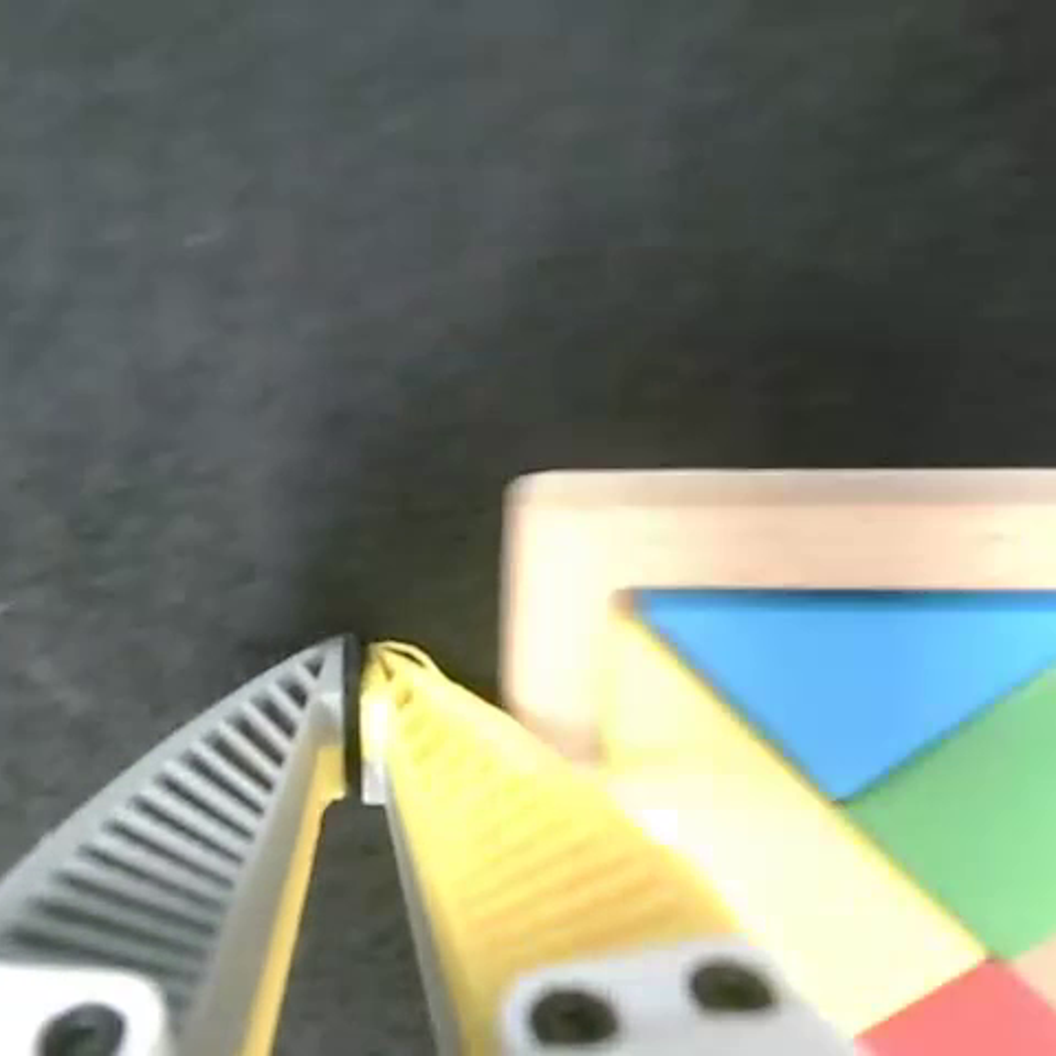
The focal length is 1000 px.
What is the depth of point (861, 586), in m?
0.112
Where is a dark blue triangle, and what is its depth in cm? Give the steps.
Pixel: (850, 676)
Edge pixels: (877, 780), (878, 593)
Size in the image = √((878 - 877)² + (780 - 593)²) = 187 px
Real size ≈ 2.2 cm
Depth = focal length × real size / size in the image = 1000 × 2.2 / 187 = 11.8 cm
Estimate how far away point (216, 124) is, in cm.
10.7
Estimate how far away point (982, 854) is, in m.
0.118
